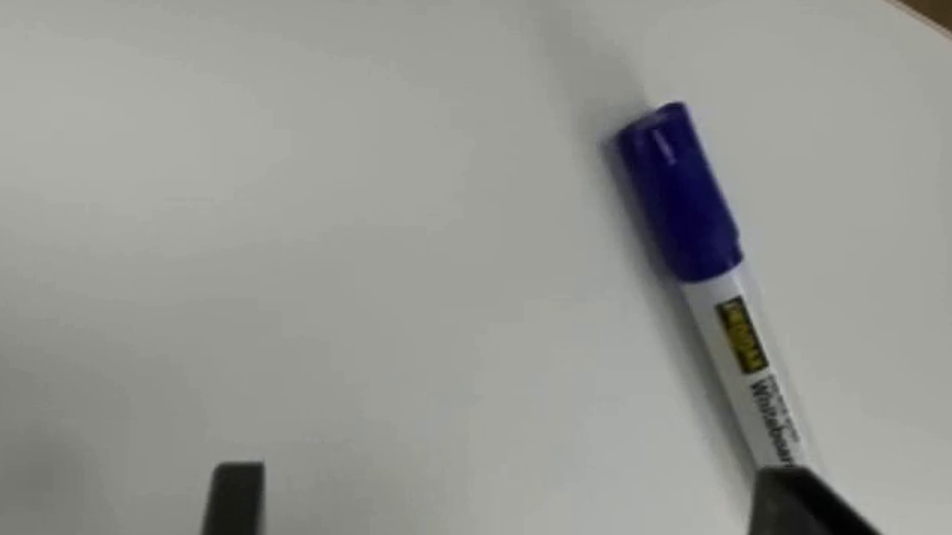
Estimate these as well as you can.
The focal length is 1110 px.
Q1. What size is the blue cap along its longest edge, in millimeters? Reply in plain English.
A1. The longest visible dimension of the blue cap is 40 mm.

